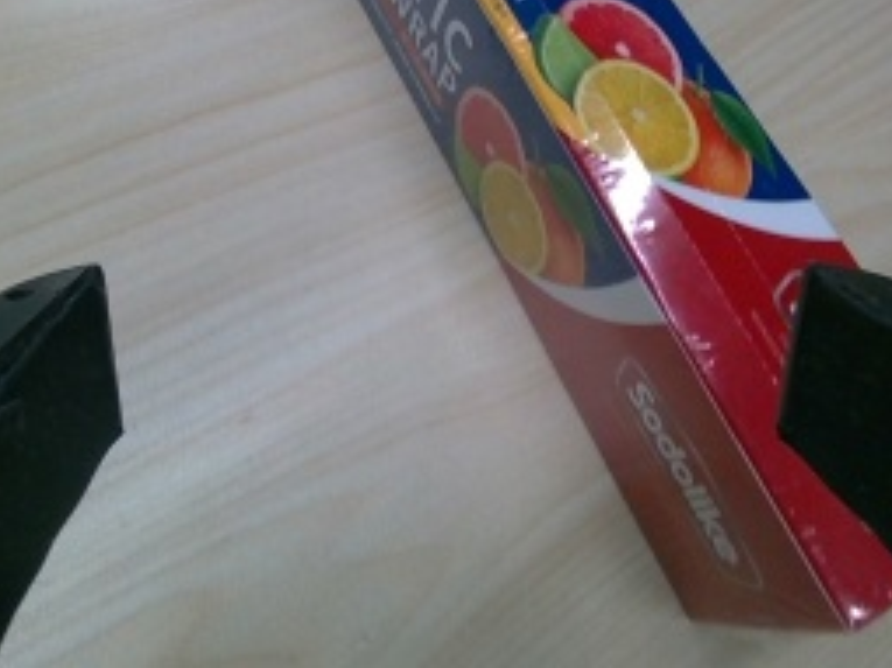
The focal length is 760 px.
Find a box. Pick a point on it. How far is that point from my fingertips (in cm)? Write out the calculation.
Where the fingertips would meet: at (439, 299), depth ~ 11.4 cm
Box: at (645, 208), depth ~ 15.9 cm
Ahead = object depth - fingertip depth = 15.9 - 11.4 = 4.5 cm
Right of the fingertips ~ 4.7 cm
Down from the fingertips ~ -1.6 cm
Total distance = sqrt(ahead**2 + right**2 + down**2) = sqrt(4.5**2 + 4.7**2 + (-1.6)**2) = 6.7 cm
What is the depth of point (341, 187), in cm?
21.3
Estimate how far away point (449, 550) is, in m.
0.178
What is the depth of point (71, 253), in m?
0.192
